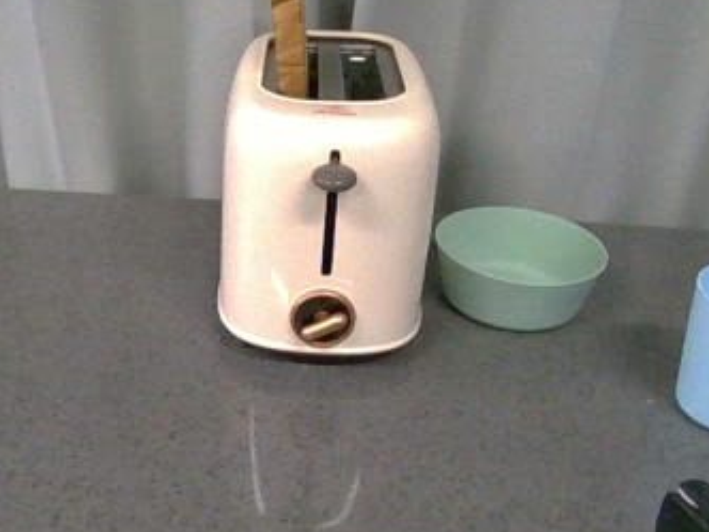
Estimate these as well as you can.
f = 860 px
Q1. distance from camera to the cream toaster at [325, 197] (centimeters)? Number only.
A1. 48.7

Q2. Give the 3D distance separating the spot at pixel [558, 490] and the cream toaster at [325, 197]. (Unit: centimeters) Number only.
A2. 20.5

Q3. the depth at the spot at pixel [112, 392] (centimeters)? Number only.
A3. 51.1

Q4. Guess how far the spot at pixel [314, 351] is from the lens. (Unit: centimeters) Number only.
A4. 53.6

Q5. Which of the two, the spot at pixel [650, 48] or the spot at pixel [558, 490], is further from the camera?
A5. spot at pixel [650, 48]

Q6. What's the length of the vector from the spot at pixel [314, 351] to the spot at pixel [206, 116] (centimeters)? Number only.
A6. 28.4

